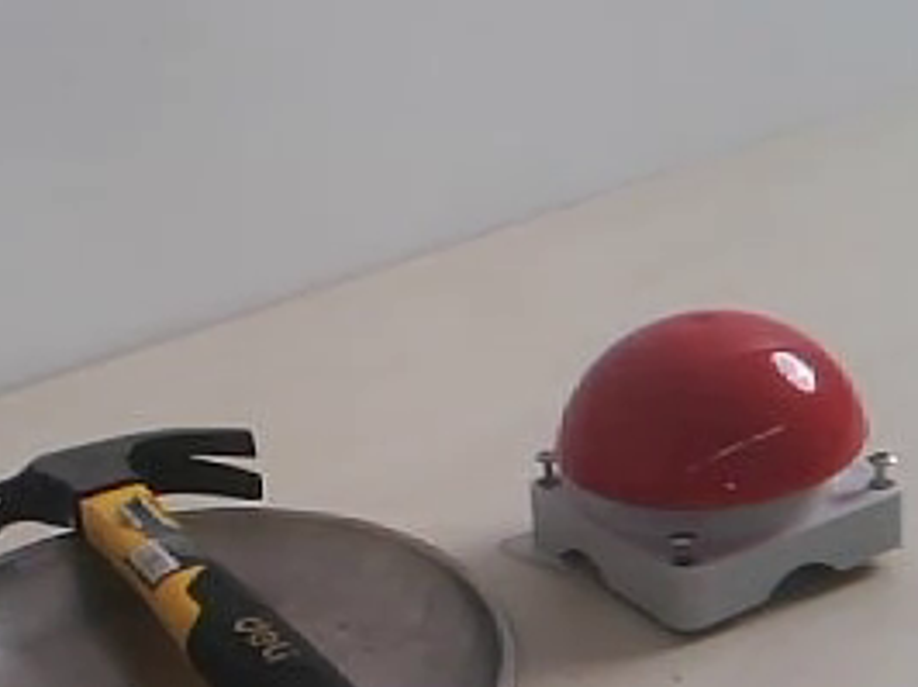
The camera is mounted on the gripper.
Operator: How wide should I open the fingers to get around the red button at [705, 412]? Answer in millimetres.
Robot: about 86 millimeters
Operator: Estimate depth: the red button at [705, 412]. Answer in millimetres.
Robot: about 507 millimeters
